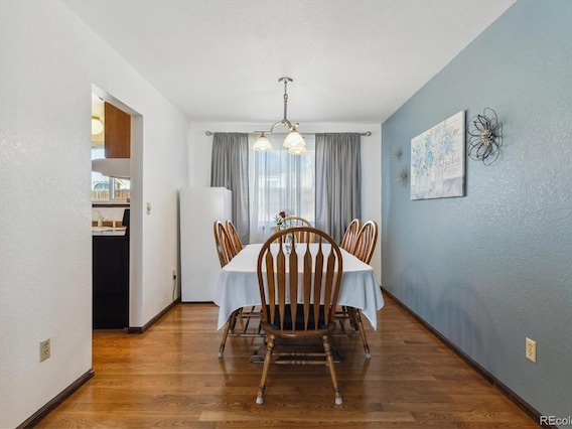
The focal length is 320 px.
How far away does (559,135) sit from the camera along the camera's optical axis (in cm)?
154

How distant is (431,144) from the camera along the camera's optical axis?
2.86 metres

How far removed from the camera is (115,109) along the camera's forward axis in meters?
3.27

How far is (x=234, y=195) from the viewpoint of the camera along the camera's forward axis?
14.3 feet

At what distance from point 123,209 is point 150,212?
3.63 feet

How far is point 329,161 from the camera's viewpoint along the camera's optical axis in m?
4.41

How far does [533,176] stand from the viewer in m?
1.70

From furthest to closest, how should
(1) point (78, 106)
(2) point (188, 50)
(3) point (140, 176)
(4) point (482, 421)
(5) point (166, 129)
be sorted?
(5) point (166, 129) → (3) point (140, 176) → (2) point (188, 50) → (1) point (78, 106) → (4) point (482, 421)

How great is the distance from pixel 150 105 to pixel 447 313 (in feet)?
10.7

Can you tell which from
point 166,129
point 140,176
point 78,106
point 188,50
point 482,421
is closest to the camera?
point 482,421

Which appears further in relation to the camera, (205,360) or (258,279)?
(205,360)

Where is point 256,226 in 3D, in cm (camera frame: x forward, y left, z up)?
(441, 41, -16)

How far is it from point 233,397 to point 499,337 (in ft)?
5.37

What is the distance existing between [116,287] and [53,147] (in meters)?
1.60

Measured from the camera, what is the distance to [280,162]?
14.6 feet

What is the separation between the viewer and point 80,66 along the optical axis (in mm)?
2011

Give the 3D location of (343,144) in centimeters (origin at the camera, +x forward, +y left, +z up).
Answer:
(443, -80, 97)

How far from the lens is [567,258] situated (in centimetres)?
149

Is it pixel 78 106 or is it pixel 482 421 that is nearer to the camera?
pixel 482 421

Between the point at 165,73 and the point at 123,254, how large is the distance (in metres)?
1.69

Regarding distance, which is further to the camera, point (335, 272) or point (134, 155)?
point (134, 155)

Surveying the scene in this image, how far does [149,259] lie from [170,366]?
1145 millimetres

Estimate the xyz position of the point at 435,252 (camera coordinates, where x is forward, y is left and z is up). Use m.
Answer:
(2.81, -1.31, -0.33)
